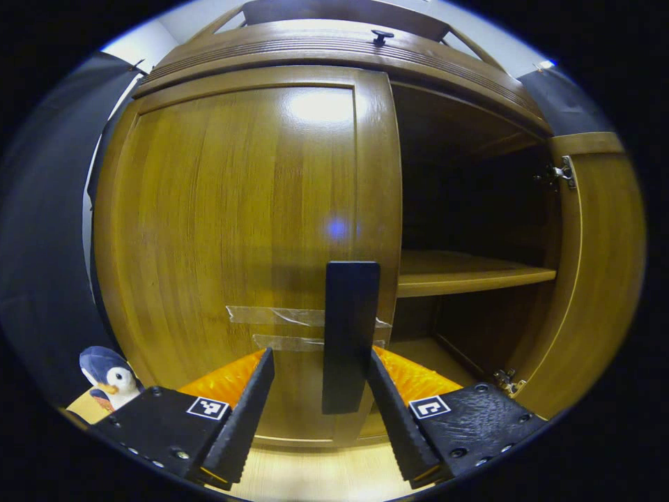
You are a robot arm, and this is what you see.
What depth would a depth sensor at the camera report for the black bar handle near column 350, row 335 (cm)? Roughly 12.0 centimeters from the viewpoint.
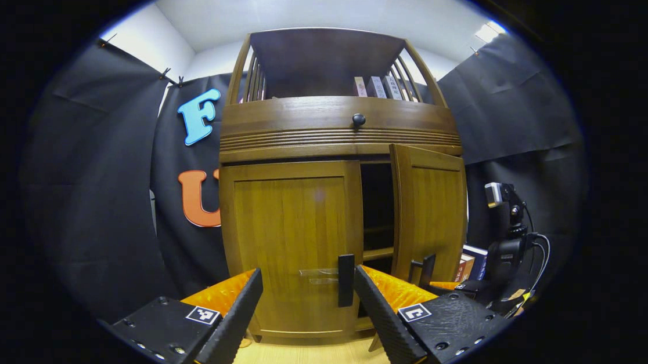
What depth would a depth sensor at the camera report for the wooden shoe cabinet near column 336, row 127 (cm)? Roughly 32.7 centimeters from the viewpoint.
